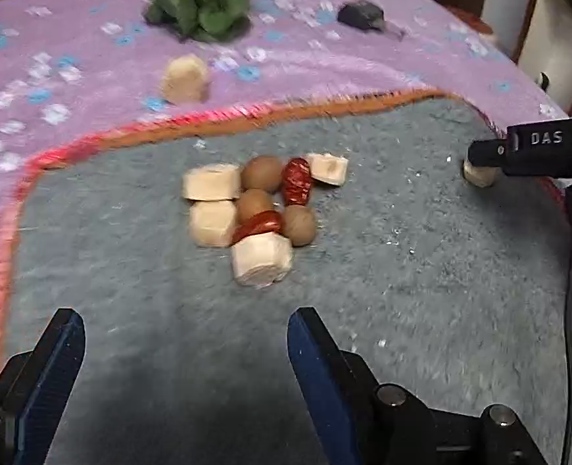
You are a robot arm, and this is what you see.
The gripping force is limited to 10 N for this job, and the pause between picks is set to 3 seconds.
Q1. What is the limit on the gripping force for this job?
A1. The gripping force is limited to 10 N.

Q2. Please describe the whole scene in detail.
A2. A grey mat with a reddish-orange edge lies on a purple cloth patterned with white and blue. Near the middle of the mat is a cluster of pale blocks, round brown pieces and dark red pieces, with a few other items set apart from it. Dark gripper parts are visible along the lower and right edges of the view.

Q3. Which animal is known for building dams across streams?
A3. The beaver.

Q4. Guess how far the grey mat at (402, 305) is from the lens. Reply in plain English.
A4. The range from the camera to the grey mat at (402, 305) is 8.3in.

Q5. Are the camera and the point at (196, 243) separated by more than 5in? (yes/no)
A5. Yes

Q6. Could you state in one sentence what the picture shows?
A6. The picture shows a cluster of small pale, brown and dark red pieces on a grey mat laid over a patterned purple cloth, with dark gripper parts in the foreground.

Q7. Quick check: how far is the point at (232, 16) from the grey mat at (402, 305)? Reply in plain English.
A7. The vector from the point at (232, 16) to the grey mat at (402, 305) has a length of 12.6in.

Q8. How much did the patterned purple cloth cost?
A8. The price of the cloth cannot be determined from the photo.

